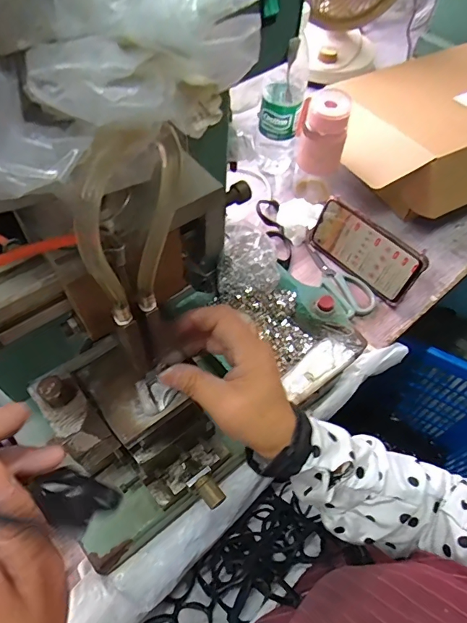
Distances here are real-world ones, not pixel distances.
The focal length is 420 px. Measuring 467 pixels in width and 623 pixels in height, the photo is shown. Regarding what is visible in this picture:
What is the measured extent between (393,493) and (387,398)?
0.90 meters

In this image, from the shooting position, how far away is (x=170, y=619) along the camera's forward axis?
1.425 feet

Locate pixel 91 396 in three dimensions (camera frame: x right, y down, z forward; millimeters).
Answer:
(-104, 63, 300)

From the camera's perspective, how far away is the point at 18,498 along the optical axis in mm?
146

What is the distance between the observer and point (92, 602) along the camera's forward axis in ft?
1.16

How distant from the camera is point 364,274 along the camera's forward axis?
613mm

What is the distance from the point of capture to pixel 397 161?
73.5 centimetres

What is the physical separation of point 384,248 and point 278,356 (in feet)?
0.74

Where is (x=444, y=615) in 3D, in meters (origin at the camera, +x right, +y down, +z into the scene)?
(0.124, 0.178, 0.225)

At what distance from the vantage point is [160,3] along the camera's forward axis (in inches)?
4.33

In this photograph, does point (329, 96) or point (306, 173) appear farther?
point (306, 173)

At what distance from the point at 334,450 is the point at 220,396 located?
0.10 meters

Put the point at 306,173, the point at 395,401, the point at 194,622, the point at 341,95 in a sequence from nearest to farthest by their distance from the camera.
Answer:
the point at 194,622 → the point at 341,95 → the point at 306,173 → the point at 395,401

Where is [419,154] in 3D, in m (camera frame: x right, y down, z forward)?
(0.280, -0.232, 0.655)

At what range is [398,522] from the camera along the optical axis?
31.4cm

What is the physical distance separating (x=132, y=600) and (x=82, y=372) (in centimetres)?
23.9

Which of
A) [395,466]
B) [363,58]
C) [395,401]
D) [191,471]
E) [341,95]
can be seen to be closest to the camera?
[395,466]

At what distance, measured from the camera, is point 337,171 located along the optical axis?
675 millimetres

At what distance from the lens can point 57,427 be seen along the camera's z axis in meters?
0.28

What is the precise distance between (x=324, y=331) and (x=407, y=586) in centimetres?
28.0

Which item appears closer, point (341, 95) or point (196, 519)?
point (196, 519)

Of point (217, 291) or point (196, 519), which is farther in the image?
point (217, 291)

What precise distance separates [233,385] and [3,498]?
161 millimetres
